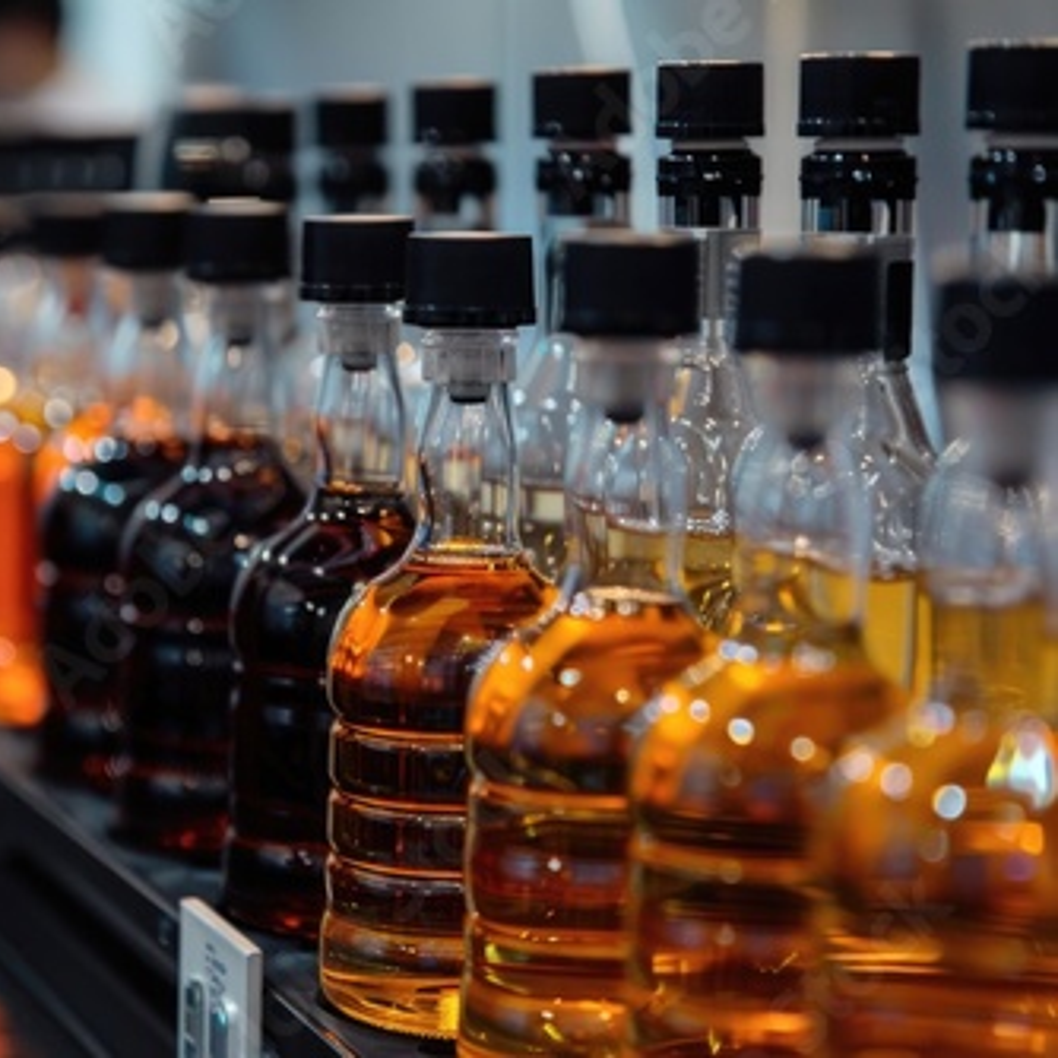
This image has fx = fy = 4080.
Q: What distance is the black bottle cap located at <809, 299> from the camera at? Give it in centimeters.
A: Roughly 94.8 cm.
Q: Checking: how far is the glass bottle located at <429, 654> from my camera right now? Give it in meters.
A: I'd estimate 1.193 m.
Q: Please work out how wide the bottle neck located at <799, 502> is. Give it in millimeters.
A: Approximately 33 mm.
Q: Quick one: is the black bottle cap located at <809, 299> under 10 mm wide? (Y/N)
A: N
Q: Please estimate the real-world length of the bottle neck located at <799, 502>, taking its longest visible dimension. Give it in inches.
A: 2.7 in end to end.
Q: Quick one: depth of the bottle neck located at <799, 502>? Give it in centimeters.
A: 100.3 cm from the camera.
